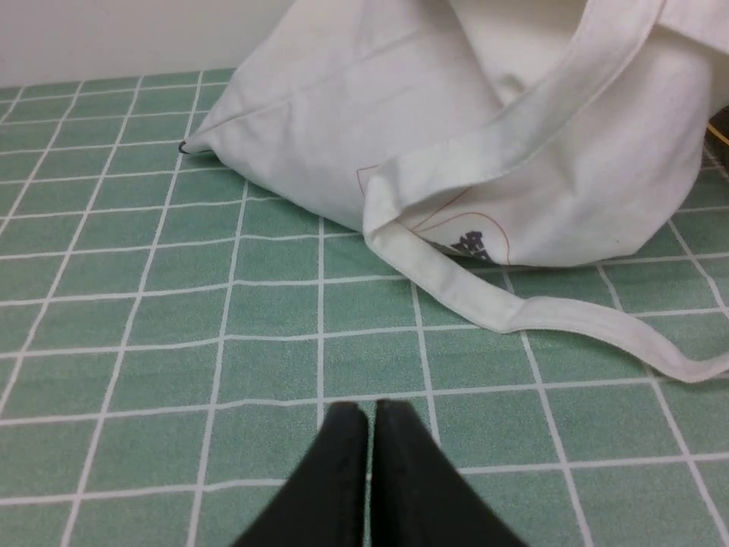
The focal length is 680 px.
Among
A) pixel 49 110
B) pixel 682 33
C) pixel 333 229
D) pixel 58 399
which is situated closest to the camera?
pixel 682 33

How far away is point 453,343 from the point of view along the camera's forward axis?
0.313 meters

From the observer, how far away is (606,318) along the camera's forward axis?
0.996 ft

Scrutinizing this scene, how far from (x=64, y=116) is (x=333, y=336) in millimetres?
298

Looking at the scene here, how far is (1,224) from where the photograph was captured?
398 mm

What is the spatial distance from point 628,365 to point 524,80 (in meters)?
0.129

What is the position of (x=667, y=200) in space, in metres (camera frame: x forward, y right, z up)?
(0.281, 0.123, 0.029)

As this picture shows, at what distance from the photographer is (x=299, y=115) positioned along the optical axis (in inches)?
14.19

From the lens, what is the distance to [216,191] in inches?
16.22

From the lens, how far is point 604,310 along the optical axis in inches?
12.09

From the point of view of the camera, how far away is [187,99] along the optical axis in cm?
50.0

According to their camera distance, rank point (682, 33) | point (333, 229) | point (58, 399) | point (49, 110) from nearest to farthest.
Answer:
point (682, 33)
point (58, 399)
point (333, 229)
point (49, 110)

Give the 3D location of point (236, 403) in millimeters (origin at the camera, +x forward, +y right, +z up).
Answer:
(295, -55, -56)

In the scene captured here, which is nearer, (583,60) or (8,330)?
(583,60)

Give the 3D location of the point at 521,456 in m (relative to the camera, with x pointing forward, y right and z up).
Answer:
(0.268, 0.061, -0.072)

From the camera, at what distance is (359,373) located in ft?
0.995

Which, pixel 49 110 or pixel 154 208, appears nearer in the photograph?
pixel 154 208

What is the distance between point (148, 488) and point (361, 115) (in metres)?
0.196

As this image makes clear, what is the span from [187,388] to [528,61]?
7.74 inches

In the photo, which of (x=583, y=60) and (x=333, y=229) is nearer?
(x=583, y=60)

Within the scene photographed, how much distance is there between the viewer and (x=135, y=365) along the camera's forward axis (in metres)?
0.314

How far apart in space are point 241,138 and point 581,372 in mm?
219

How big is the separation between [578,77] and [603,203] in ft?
0.191
